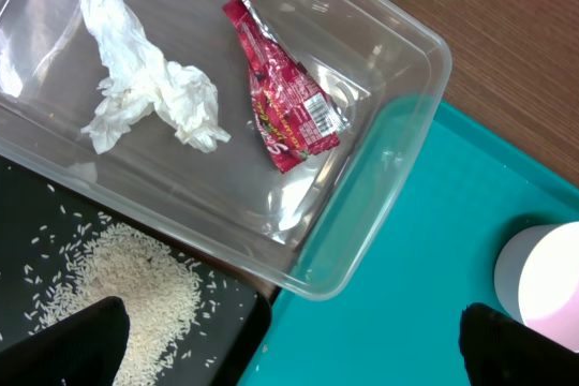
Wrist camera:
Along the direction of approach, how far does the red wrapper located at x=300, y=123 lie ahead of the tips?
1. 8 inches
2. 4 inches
1.
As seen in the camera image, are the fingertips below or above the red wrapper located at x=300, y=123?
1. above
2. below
2.
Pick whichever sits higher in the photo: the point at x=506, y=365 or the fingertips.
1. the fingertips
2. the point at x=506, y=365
1.
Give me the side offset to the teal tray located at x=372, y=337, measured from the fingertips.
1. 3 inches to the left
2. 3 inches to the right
2.
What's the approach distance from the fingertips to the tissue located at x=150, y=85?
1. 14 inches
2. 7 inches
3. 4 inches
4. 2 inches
2.
